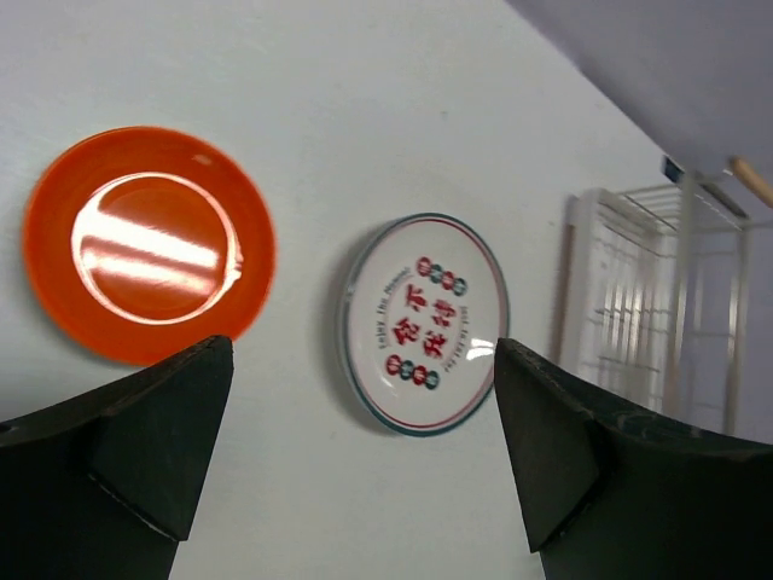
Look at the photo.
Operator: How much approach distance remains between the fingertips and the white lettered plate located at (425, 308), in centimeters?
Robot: 18.8
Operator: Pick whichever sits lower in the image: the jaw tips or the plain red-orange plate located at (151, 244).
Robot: The jaw tips
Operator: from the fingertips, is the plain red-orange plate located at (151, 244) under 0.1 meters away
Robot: No
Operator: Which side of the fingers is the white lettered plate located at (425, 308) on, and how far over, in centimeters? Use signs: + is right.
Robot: 4.9
